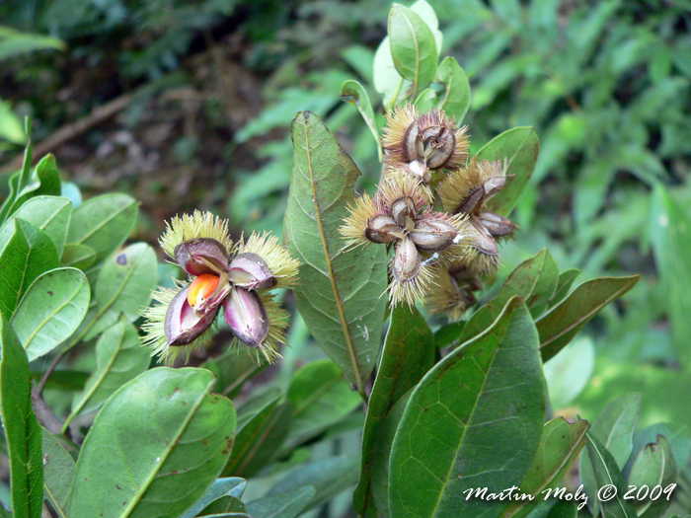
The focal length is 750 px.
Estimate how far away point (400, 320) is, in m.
0.20
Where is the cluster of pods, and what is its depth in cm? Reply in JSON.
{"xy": [432, 212], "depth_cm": 20.8}
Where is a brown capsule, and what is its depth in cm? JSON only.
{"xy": [246, 317], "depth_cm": 20.1}
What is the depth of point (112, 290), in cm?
25.8
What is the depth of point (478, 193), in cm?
21.1
